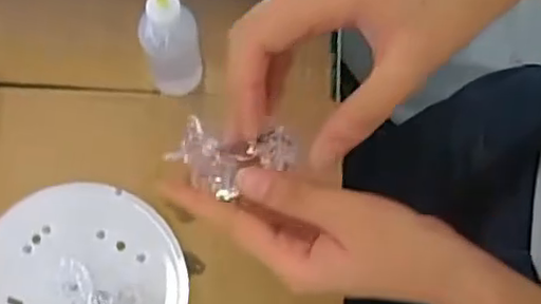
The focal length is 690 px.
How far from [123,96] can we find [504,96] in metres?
0.307

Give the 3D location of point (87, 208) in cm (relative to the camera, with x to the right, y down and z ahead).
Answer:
(-11.5, 3.5, 42.3)

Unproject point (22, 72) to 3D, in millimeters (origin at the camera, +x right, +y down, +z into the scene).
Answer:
(-165, -53, 456)

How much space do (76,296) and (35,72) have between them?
15.8cm

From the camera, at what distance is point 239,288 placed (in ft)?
1.379

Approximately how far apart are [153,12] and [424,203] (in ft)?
0.862

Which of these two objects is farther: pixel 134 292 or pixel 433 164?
pixel 433 164

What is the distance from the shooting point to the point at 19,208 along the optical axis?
1.379ft

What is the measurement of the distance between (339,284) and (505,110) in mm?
311

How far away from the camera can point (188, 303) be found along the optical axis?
0.413 metres

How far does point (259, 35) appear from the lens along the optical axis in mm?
290

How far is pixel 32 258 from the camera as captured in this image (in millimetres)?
412

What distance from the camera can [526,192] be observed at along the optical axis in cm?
52.3

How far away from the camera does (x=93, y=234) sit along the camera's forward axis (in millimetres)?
418

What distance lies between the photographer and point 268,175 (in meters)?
0.312

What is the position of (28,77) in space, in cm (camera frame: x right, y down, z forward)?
(-16.2, -4.9, 45.5)

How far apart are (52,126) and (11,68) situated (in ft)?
0.167

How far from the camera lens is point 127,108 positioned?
0.452 metres
